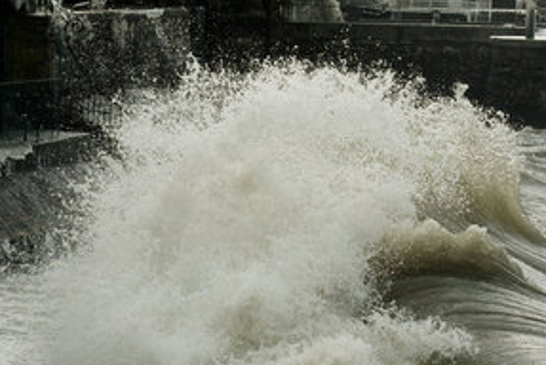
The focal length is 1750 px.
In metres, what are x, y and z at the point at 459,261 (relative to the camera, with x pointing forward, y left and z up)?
(16.34, -1.73, -0.73)

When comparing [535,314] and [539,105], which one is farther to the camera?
[539,105]

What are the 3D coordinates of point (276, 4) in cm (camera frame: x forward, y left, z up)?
(4327, -9, 438)

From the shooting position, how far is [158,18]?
33567mm

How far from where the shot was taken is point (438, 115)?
22.8 m

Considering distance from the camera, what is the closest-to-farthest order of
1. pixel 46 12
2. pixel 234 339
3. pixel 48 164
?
pixel 234 339
pixel 48 164
pixel 46 12

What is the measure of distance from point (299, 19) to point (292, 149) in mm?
29136

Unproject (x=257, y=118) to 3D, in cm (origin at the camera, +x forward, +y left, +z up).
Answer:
(1803, 16, 65)

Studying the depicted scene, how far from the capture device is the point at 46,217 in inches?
853

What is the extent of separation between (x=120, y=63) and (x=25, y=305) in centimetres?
1310

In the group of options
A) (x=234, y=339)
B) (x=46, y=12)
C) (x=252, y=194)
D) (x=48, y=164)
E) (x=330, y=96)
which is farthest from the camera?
(x=46, y=12)

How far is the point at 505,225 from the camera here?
21712 millimetres

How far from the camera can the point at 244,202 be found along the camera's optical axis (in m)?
16.2

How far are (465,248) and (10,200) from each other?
7.02 m

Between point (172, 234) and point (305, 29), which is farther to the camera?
point (305, 29)

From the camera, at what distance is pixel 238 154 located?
17081 millimetres

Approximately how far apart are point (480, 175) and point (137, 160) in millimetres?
5294

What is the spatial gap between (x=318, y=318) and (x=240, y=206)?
2307 mm

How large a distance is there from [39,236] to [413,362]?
8.70m

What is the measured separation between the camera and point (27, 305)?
17648 millimetres

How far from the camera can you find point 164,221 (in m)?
16.2

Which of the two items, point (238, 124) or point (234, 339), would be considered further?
point (238, 124)

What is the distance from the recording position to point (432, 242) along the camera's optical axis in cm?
1624
